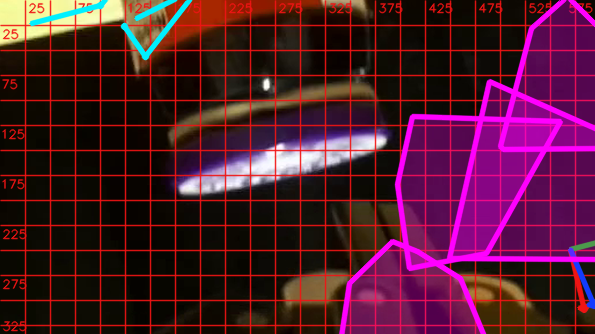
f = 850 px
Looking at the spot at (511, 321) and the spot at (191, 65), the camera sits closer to the spot at (511, 321).
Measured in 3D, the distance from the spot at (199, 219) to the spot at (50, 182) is 5.4 inches.
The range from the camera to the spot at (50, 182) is 29.1 inches.
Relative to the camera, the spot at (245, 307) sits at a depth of 4.9 inches.
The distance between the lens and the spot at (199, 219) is 29.2 inches.
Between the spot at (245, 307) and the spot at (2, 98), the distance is 26.9 inches.
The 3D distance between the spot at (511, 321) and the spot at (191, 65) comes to 4.8 inches.
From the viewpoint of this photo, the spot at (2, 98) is 29.5 inches away.
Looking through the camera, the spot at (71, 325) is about 28.4 inches away.
